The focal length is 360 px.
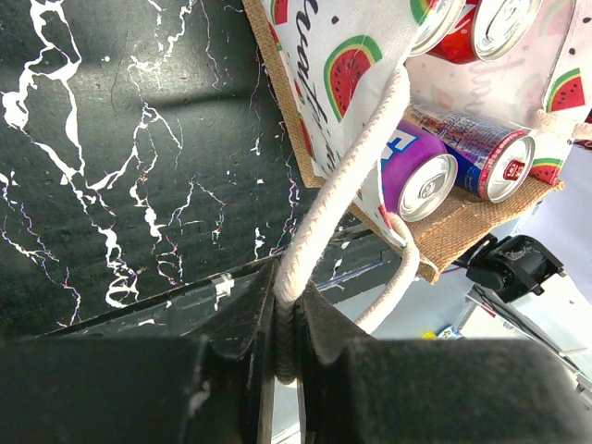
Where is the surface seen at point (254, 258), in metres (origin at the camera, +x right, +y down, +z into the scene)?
(-0.036, 0.036, 0.379)

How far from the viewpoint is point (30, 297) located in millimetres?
270

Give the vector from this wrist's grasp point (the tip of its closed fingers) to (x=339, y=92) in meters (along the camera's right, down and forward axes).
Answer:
(0.025, -0.080, 0.020)

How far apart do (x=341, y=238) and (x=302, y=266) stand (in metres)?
0.346

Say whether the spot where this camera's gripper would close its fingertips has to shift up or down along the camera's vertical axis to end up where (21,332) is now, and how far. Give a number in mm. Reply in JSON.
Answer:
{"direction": "down", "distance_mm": 67}

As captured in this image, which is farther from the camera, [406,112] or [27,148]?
[406,112]

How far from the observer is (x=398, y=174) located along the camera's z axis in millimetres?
235

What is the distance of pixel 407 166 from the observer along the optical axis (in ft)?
0.767

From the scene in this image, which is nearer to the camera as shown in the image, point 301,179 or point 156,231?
point 156,231

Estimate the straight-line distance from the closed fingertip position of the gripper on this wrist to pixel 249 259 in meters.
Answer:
0.229

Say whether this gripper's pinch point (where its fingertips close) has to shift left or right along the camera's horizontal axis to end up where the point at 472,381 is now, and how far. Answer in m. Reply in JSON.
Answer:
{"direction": "right", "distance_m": 0.018}

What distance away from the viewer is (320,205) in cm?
10.4

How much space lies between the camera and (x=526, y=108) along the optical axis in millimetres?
258

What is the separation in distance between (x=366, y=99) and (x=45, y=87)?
178 mm

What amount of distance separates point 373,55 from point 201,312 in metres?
0.322

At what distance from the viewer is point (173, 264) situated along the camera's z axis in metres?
0.325

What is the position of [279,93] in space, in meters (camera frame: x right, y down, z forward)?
(-0.007, -0.099, 0.276)

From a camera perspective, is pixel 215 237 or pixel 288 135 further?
pixel 215 237

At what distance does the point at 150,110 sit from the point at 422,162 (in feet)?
0.594

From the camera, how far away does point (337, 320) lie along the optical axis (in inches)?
3.42

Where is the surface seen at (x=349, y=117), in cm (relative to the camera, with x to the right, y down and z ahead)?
(2.8, -5.0, 17.2)

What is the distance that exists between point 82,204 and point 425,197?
0.790 ft

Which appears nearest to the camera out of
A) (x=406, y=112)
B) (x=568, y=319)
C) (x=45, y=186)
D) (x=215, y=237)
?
(x=45, y=186)

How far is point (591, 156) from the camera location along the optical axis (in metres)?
0.624

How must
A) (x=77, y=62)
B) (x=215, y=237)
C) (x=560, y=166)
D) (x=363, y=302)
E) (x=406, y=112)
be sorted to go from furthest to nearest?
(x=363, y=302) → (x=215, y=237) → (x=406, y=112) → (x=560, y=166) → (x=77, y=62)

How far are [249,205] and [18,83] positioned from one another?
7.35 inches

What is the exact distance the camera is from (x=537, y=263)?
473 mm
